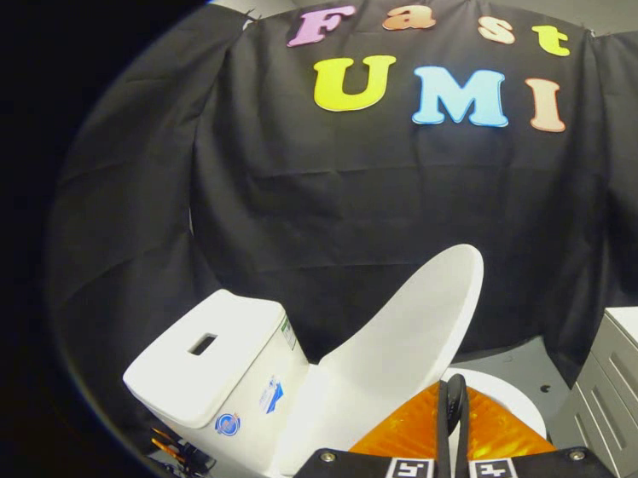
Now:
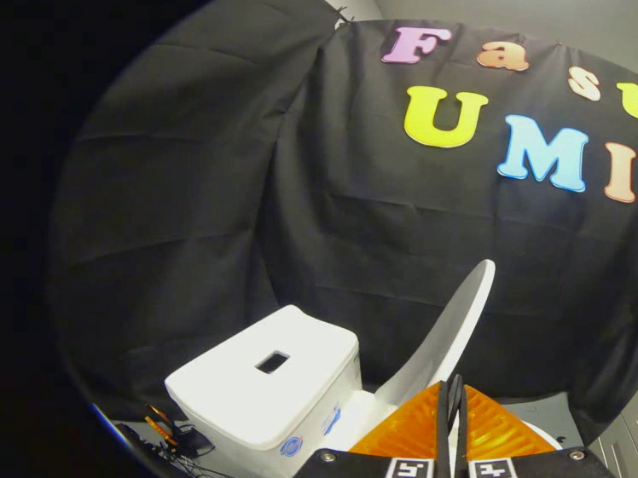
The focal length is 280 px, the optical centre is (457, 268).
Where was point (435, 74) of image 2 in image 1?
[340, 46]
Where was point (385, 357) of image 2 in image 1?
[342, 330]
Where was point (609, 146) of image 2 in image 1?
[529, 82]
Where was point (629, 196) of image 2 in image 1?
[559, 125]
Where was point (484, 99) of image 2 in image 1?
[392, 58]
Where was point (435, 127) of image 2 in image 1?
[345, 93]
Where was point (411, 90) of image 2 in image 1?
[318, 65]
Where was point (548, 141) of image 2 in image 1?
[461, 85]
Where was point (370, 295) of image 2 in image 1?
[313, 269]
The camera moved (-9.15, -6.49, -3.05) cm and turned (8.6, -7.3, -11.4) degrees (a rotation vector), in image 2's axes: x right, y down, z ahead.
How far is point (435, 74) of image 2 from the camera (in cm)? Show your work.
In image 1: (340, 46)
Lens distortion: too large to triangulate
Depth by eye ≈ 97.5 cm
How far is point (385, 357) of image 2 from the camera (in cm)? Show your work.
In image 1: (342, 330)
Lens distortion: too large to triangulate
Depth by eye ≈ 116.3 cm
